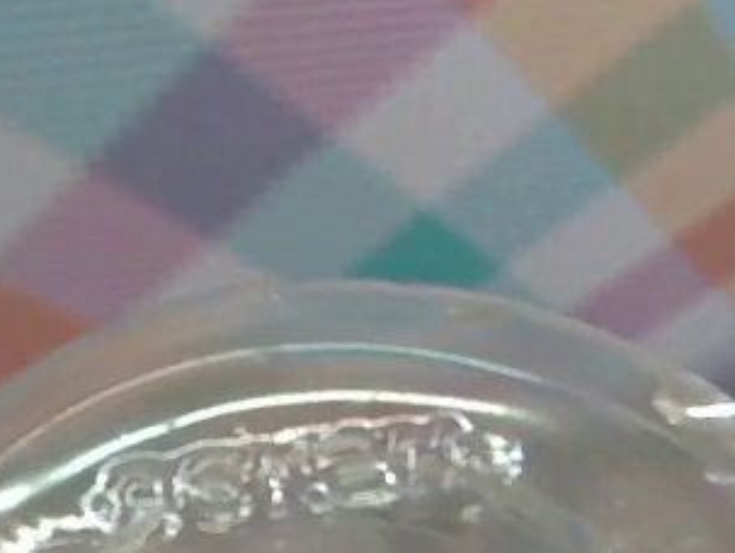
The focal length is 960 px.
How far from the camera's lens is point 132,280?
52.0 cm

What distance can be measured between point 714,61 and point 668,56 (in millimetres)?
33

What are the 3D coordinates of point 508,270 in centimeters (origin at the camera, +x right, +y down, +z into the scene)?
(9.0, -0.3, 62.4)

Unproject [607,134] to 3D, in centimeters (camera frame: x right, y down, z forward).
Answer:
(13.6, -7.9, 55.8)

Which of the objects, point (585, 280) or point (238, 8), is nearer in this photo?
point (238, 8)

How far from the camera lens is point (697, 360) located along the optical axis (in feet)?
2.603

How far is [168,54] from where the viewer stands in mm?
427

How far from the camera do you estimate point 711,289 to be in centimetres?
72.0

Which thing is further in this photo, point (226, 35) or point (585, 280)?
point (585, 280)

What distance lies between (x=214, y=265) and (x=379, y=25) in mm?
163

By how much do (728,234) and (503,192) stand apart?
0.652 feet

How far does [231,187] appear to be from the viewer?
0.496 m

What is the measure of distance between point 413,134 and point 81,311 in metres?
0.206

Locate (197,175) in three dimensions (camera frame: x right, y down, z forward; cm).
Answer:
(-8.6, -5.0, 48.3)

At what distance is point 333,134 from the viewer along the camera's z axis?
49.2 centimetres

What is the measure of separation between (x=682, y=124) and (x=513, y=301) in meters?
0.157

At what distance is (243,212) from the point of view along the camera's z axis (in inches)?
20.16

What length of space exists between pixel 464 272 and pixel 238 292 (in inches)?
5.80

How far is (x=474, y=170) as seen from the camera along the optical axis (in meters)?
0.545

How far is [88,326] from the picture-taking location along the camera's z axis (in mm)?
535
